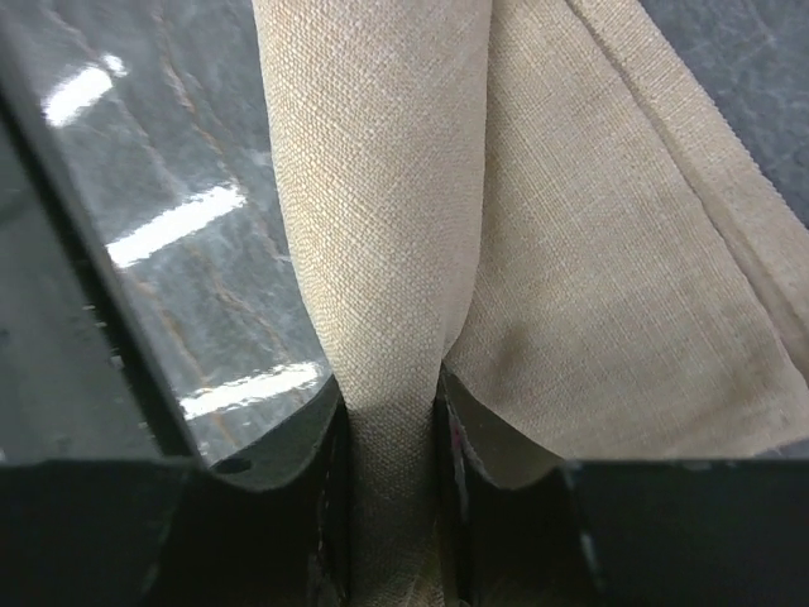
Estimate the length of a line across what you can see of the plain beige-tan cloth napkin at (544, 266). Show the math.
Actual size ≈ 11.2 cm
Edges: (308, 309), (798, 221)
Apparent size = √((798 − 308)² + (309 − 221)²) = 498 px
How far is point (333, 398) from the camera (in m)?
0.110
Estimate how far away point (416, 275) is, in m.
0.106
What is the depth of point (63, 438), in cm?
23.4
